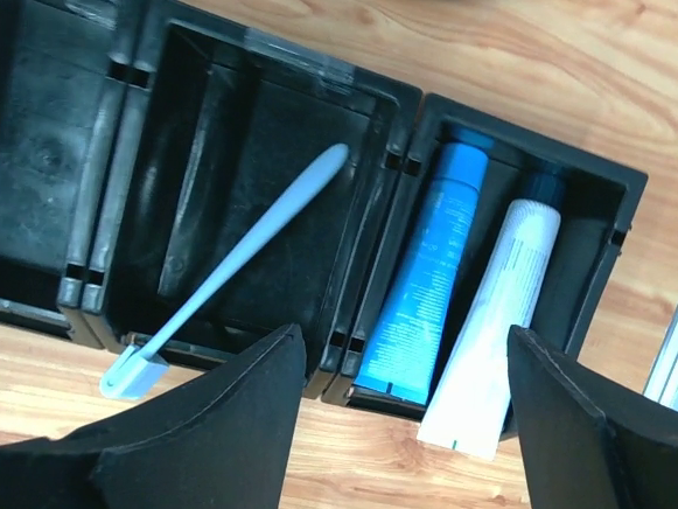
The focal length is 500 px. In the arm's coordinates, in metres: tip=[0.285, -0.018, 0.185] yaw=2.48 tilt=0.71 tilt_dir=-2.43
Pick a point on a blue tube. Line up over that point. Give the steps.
Blue tube: at (403, 344)
Going straight down, the gripper lands at: (365, 280)
Error right in the image ≈ 0.023 m
Error up in the image ≈ -0.046 m
Image right, in the arm's axes = (cos(yaw), sin(yaw)) = (cos(2.48), sin(2.48)) = (-0.789, 0.614)
Image up, in the arm's axes = (-sin(yaw), cos(yaw)) = (-0.614, -0.789)
Move = error right × image right + error up × image up = 0.023 × (-0.789, 0.614) + (-0.046) × (-0.614, -0.789) = (0.010, 0.050) m
Goal = tip + move = (0.285, -0.018) + (0.010, 0.050) = (0.295, 0.032) m
Length of the move = √(0.010² + 0.050²) = 0.051 m
Lined up before the move (within 0.02 m)? 0.051 ≥ 0.02, so no
